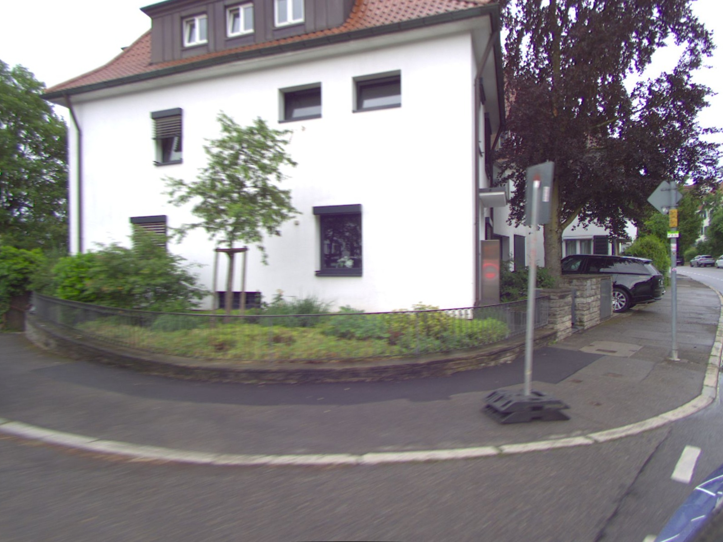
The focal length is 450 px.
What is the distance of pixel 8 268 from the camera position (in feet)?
48.8

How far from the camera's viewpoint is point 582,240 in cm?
2157

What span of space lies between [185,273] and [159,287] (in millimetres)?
659

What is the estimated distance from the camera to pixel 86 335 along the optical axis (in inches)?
332

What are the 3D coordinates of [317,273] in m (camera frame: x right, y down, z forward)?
(-1.06, 0.06, 10.78)

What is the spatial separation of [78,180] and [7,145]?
8.42 m

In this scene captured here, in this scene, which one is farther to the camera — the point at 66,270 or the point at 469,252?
the point at 66,270

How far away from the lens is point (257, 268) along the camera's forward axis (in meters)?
11.3

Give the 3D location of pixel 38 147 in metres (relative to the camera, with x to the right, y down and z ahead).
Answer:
(-15.25, -5.62, 20.70)

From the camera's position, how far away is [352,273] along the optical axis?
1044cm

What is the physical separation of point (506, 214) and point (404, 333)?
1282 centimetres

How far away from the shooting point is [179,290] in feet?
32.9

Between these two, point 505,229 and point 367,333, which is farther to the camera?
point 505,229

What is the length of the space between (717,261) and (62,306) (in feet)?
256

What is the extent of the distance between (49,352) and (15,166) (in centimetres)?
1380

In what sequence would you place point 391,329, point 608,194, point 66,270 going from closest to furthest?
1. point 391,329
2. point 66,270
3. point 608,194

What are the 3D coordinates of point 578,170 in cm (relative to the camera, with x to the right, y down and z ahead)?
(624, -281, 1307)

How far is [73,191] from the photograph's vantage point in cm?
1335

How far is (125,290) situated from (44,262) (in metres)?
7.64

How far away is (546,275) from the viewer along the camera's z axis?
552 inches

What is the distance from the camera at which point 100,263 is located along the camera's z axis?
9.25 meters

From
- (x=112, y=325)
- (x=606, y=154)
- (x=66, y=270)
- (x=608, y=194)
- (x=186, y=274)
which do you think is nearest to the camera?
(x=112, y=325)
